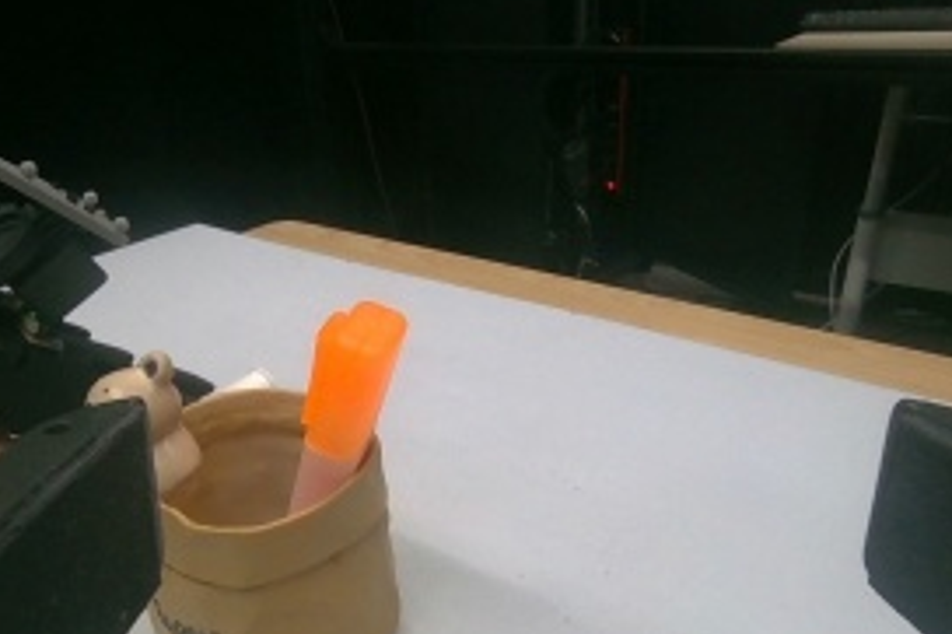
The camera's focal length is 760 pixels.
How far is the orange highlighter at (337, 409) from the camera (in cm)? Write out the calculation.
True size ≈ 2.0 cm
Edge pixels: (304, 398), (377, 422)
Apparent size = sqrt((377 - 304)^2 + (422 - 398)^2) = 77 px
Depth = focal length * true size / apparent size = 760 * 2.0 / 77 = 19.7 cm
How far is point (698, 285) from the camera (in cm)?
199.2
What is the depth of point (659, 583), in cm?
27.1
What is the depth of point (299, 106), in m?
1.46
